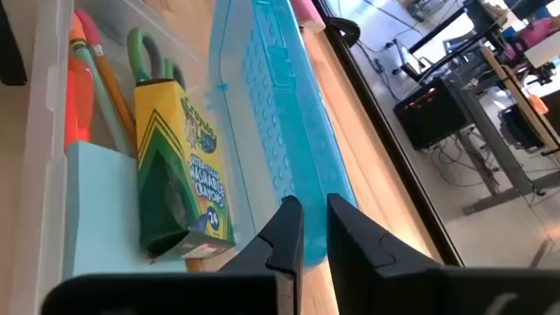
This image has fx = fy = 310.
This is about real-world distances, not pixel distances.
The vector from the spot at pixel (115, 53) to the spot at pixel (537, 175) has a length of 347.5 centimetres.
From the camera's viewpoint, the closer of the spot at pixel (537, 175) and the spot at pixel (294, 226) is the spot at pixel (294, 226).
The distance from the camera to the spot at pixel (460, 210) minus the distance to the spot at pixel (10, 290) comes out to 262.6 centimetres.
From where the picture was taken, the spot at pixel (359, 307) is about 6.8 centimetres away.
The spot at pixel (460, 210) and the spot at pixel (359, 307) are 320.3 centimetres apart.
